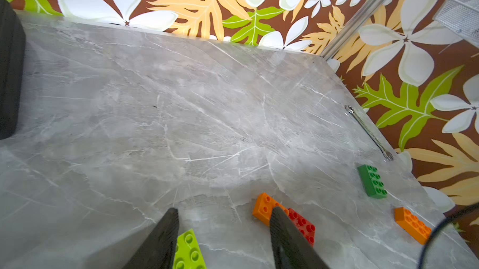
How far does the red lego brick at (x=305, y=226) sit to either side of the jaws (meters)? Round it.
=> 0.12 m right
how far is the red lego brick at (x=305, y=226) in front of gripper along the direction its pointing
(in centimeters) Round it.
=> ~11 cm
